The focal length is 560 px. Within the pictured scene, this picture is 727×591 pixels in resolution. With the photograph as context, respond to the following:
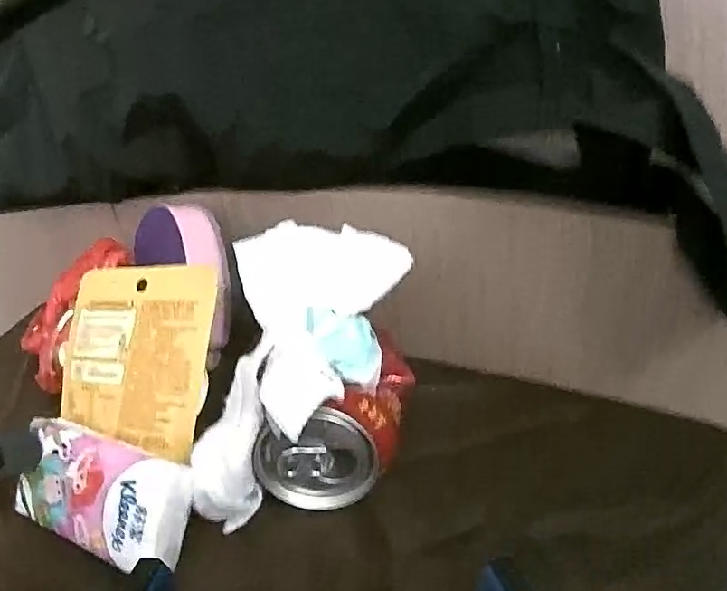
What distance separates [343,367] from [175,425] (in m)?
0.092

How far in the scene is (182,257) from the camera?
32.2cm

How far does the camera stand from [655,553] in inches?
7.52

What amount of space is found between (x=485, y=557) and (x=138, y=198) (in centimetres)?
32.7

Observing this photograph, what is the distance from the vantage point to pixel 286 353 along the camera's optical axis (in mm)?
209

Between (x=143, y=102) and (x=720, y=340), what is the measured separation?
0.327m

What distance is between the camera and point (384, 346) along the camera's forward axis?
11.43 inches

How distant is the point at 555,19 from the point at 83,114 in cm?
28.6

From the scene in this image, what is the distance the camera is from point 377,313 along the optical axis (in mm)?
328

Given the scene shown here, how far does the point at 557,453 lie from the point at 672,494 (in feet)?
0.197

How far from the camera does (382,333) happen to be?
310 mm

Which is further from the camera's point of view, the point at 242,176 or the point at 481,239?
the point at 242,176

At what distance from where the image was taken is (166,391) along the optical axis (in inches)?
10.34

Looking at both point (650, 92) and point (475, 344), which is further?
point (475, 344)

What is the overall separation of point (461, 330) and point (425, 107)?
124 mm

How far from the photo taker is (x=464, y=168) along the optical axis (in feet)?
0.867

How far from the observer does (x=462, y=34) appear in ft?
0.701

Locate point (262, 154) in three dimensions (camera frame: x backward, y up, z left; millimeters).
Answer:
(-294, 78, 53)

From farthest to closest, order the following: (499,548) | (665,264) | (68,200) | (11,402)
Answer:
1. (68,200)
2. (11,402)
3. (665,264)
4. (499,548)

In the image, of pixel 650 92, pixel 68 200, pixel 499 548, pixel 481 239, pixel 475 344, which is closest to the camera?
pixel 650 92

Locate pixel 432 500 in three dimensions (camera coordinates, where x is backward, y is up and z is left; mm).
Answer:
(-233, -89, -31)

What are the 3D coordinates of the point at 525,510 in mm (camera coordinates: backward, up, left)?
(-221, -90, -72)

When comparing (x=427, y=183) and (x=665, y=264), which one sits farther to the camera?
(x=427, y=183)
